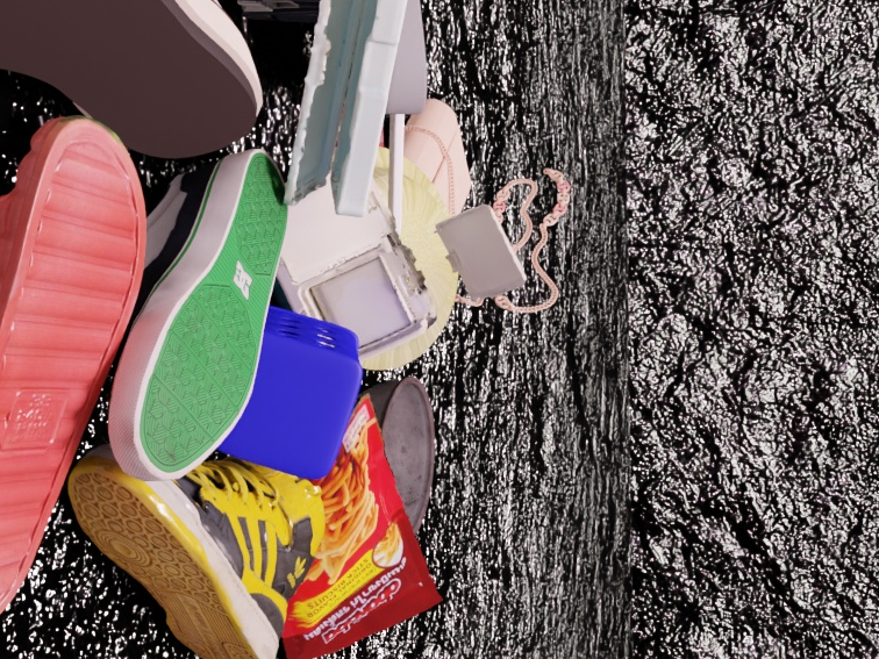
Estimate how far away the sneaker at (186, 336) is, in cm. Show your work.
Edges: (234, 154), (161, 480)
True span parallel to the image plane ≈ 19.2 cm
Span in pixels = sqrt((234 - 161)^2 + (480 - 154)^2) = 334 px
Focal length ≈ 1070 px
Depth = focal length * true span / span in pixels = 1070 * 19.2 / 334 = 61.5 cm
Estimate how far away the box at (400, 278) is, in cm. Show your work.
Edges: (292, 310), (438, 190)
True span parallel to the image plane ≈ 13.3 cm
Span in pixels = sqrt((438 - 292)^2 + (310 - 190)^2) = 189 px
Depth = focal length * true span / span in pixels = 1070 * 13.3 / 189 = 75.3 cm
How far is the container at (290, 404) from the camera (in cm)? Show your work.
Edges: (323, 320), (271, 468)
True span parallel to the image plane ≈ 10.2 cm
Span in pixels = sqrt((323 - 271)^2 + (468 - 320)^2) = 157 px
Depth = focal length * true span / span in pixels = 1070 * 10.2 / 157 = 69.5 cm
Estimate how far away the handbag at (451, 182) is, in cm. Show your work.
Edges: (437, 99), (530, 313)
True span parallel to the image plane ≈ 22.4 cm
Span in pixels = sqrt((530 - 437)^2 + (313 - 99)^2) = 233 px
Depth = focal length * true span / span in pixels = 1070 * 22.4 / 233 = 102.9 cm
